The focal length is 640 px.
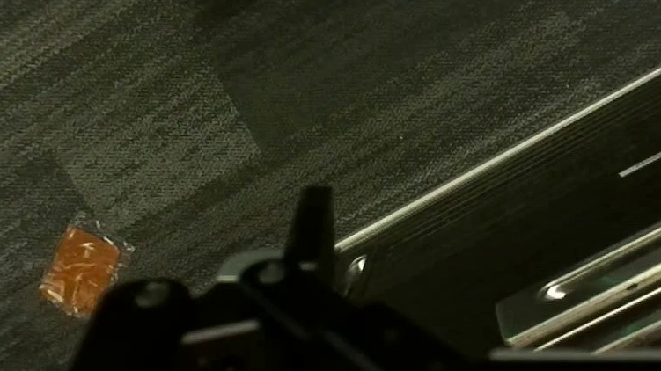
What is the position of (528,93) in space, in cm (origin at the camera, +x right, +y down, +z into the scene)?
(29.1, -13.5, 91.9)

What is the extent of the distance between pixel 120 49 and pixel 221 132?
0.653 feet

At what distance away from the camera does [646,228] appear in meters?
0.367

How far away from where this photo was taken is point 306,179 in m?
1.012

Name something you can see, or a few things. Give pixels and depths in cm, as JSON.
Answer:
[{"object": "orange packet", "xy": [82, 271], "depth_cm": 112.2}]

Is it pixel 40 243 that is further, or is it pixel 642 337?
pixel 40 243

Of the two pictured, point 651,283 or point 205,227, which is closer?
point 651,283

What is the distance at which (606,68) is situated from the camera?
35.04 inches

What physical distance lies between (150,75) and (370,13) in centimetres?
35.5

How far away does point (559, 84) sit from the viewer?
0.908m

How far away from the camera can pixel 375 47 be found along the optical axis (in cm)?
94.7

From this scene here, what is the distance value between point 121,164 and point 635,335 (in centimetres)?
90.9

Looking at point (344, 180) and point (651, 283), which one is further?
point (344, 180)

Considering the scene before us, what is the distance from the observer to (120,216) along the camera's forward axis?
3.565 ft

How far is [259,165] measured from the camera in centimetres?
102.2

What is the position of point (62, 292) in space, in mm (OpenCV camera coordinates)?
(-445, 179, 1137)

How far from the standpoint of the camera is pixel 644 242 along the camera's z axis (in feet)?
1.149

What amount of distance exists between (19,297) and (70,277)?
0.104 m
